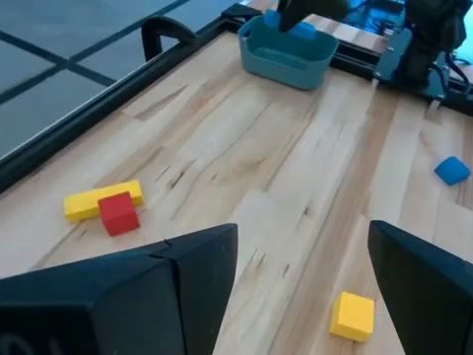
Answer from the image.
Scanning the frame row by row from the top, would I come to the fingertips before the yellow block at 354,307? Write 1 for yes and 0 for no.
1
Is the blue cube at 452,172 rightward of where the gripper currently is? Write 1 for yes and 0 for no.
1
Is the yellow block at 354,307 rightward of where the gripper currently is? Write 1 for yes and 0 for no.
1
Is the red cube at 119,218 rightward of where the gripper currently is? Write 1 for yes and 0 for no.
0
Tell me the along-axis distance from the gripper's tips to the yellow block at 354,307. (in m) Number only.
0.129
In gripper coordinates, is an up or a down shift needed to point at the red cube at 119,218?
down
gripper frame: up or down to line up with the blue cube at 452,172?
down
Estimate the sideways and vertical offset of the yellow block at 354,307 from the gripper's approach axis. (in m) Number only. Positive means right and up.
(0.061, -0.144)
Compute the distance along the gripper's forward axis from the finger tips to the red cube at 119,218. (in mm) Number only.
183
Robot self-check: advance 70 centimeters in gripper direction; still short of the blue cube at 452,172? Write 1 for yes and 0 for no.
0
